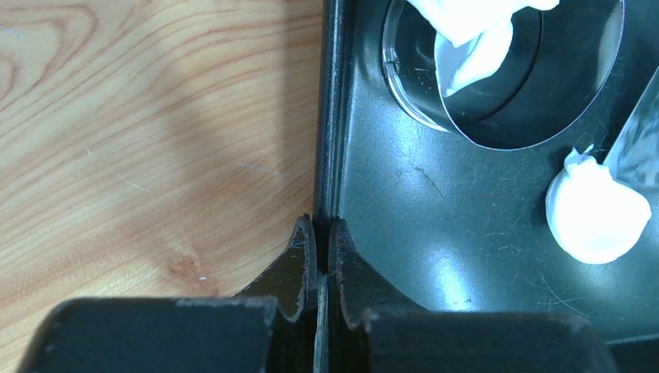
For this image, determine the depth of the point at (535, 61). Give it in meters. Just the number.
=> 0.154
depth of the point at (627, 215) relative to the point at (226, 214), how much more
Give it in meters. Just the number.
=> 0.034
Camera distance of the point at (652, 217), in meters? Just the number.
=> 0.201
